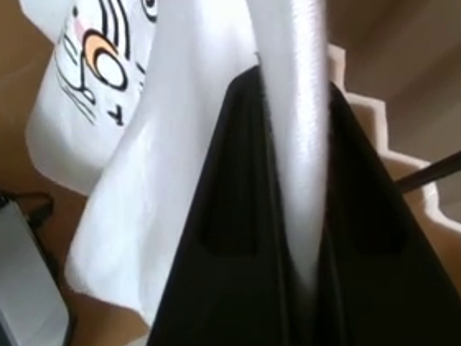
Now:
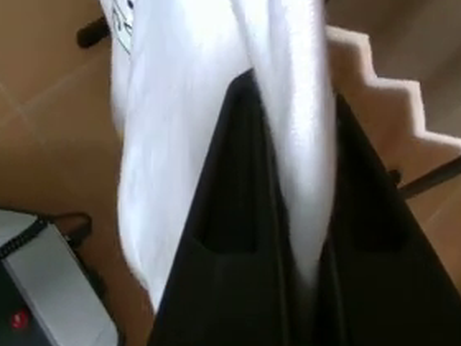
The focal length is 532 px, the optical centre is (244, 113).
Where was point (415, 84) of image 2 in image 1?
[381, 104]
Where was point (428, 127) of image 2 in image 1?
[390, 147]
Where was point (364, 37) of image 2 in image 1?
[341, 52]
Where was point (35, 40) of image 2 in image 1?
[13, 18]
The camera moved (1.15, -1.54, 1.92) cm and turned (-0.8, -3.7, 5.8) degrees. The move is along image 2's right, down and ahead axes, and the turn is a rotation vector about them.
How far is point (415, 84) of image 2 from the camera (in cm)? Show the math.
In image 1: (381, 104)
Lens distortion: small
Corrected for the turn = (381, 104) rotated by (0.8, 3.7, -5.8) degrees = (416, 81)
Parallax in y = 81 - 84 = -3 px, too small to triangulate
Depth: about 137.8 cm
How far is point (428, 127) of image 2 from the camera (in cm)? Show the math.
In image 1: (390, 147)
Lens distortion: small
Corrected for the turn = (390, 147) rotated by (0.8, 3.7, -5.8) degrees = (430, 123)
Parallax in y = 123 - 127 = -4 px, too small to triangulate
Depth: about 138.8 cm
